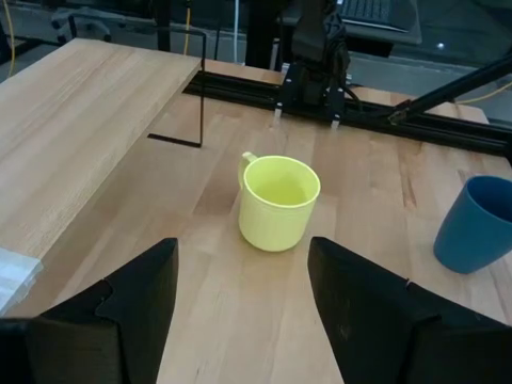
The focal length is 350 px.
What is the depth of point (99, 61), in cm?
47.4
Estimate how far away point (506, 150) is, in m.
0.61
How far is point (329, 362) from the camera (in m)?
0.33
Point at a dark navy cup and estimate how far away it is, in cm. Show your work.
Location: (473, 241)
Opposite edges: (461, 191), (506, 251)
Span in pixels = sqrt((506 - 461)^2 + (251 - 191)^2) = 75 px
Actual span ≈ 7.8 cm
Distance = focal length * actual span / span in pixels = 350 * 7.8 / 75 = 36.4 cm
